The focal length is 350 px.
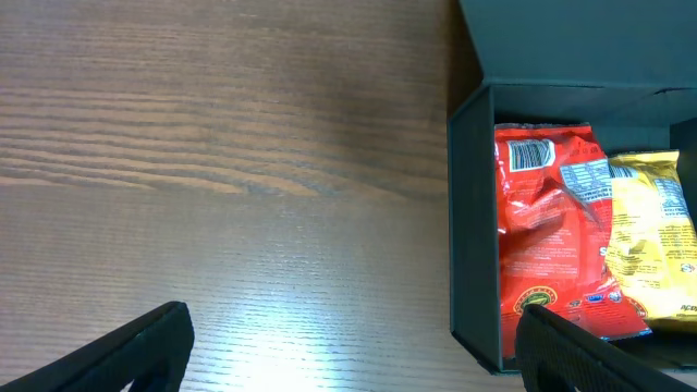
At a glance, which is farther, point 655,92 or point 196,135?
point 196,135

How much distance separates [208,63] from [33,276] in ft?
0.73

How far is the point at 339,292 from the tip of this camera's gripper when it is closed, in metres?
0.20

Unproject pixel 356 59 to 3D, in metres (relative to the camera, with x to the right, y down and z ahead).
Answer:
(0.005, -0.119, 0.304)

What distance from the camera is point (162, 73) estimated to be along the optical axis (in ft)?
0.97

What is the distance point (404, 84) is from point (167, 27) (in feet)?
0.69

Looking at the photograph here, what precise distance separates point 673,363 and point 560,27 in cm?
23.5

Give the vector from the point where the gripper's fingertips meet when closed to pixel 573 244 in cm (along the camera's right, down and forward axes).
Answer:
(14.6, -0.3, 13.4)

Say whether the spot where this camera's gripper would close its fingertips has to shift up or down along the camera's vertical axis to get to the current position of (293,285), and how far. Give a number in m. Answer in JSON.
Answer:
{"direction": "down", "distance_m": 0.038}

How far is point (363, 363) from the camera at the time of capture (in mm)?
285

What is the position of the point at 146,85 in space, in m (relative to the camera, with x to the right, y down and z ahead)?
(-0.172, -0.095, 0.295)

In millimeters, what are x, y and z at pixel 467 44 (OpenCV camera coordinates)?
(102, -135, 309)

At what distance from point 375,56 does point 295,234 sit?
16.7cm

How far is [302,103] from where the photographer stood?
11.79 inches

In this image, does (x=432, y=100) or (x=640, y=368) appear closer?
(x=640, y=368)

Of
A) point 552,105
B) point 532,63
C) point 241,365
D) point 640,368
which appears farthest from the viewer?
point 241,365

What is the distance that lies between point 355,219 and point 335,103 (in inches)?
3.90

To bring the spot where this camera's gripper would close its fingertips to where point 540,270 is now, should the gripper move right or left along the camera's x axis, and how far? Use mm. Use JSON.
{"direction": "right", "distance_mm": 125}

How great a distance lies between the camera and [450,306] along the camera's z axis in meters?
0.29

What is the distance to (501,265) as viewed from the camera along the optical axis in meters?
0.24

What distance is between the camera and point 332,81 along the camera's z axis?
30.2 cm

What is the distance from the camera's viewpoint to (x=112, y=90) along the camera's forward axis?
0.965 feet

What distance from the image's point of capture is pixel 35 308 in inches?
10.94

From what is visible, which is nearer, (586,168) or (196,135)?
(586,168)

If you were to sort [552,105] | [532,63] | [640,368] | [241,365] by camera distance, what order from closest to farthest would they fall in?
[640,368], [532,63], [552,105], [241,365]

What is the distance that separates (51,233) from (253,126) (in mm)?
183

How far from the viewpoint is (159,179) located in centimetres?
29.0
